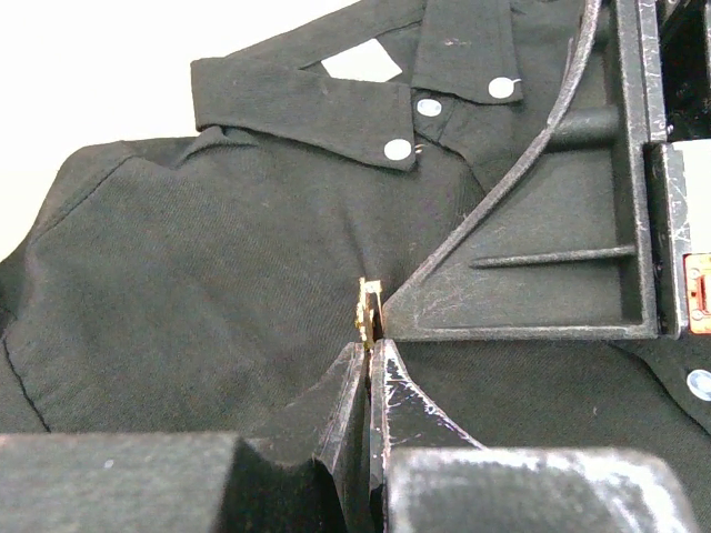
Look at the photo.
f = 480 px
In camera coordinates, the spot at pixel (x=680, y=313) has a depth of 0.109 meters.
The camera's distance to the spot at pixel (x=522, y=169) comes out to 0.136 meters.
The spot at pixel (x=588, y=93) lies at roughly 0.133 meters from the camera.
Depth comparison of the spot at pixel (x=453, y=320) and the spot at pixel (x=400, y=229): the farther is the spot at pixel (x=400, y=229).
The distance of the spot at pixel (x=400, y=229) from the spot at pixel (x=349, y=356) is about 0.079 meters.
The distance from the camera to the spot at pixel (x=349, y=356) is 0.126 meters.
